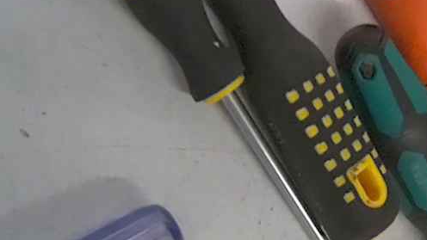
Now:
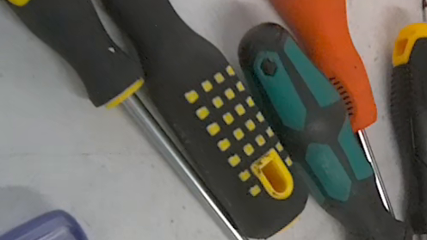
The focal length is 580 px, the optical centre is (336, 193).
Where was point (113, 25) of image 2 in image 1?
[217, 19]
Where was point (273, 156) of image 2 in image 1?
[368, 162]
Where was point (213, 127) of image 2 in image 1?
[312, 129]
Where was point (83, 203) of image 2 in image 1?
[177, 199]
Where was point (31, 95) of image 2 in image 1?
[133, 86]
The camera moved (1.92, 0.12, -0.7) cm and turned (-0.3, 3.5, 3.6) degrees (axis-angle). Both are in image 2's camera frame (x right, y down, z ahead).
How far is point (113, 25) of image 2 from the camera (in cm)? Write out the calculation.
Same point in image 1: (217, 19)
Lens distortion: small, but non-square pixels can throw off triangulation
Depth by eye ≈ 18.1 cm
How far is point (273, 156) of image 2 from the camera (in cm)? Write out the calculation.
Same point in image 1: (368, 162)
Lens distortion: small
Corrected for the turn = (368, 162) rotated by (0.3, -3.5, -3.6) degrees = (330, 158)
Shift in x = 330 − 273 = 57 px
Pixels from centre = 330 − 336 = -6 px
Depth = (focal length × move right − pixels from centre × move ahead) / shift = (580 × 1.92 − (-6) × (-0.7)) / 57 = (1113.6 − 4.2) / 57 = 1109.4 / 57 = 19.5 cm
